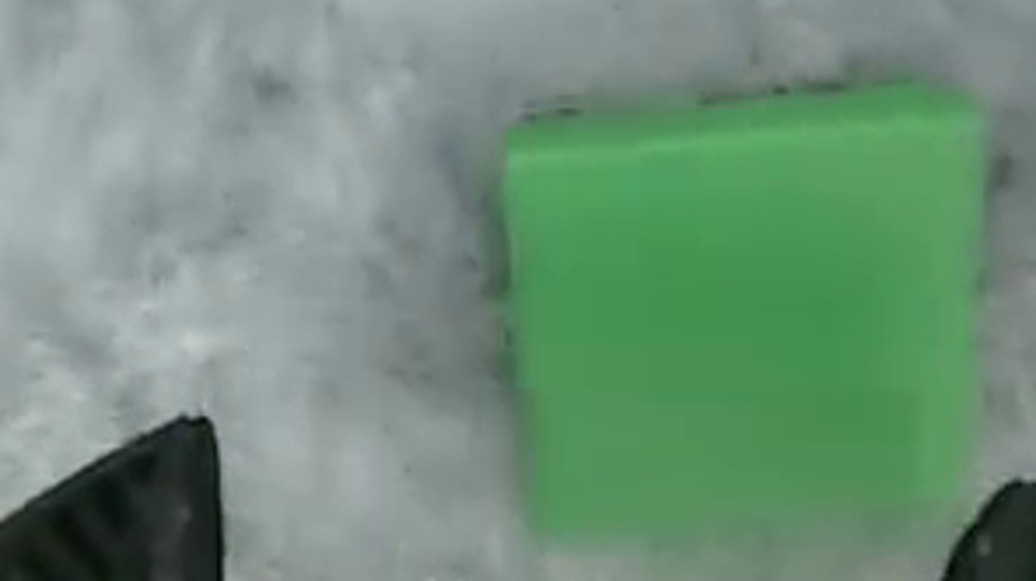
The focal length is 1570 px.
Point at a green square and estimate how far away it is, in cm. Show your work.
Position in the image: (743, 274)
Edges: (512, 329), (973, 297)
Size in the image = sqrt((973 - 512)^2 + (329 - 297)^2) = 462 px
Actual size ≈ 3.6 cm
Distance from the camera = focal length * actual size / size in the image = 1570 * 3.6 / 462 = 12.2 cm
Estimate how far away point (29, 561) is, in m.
0.107
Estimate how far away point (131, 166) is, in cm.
13.1
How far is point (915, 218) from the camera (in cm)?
12.2
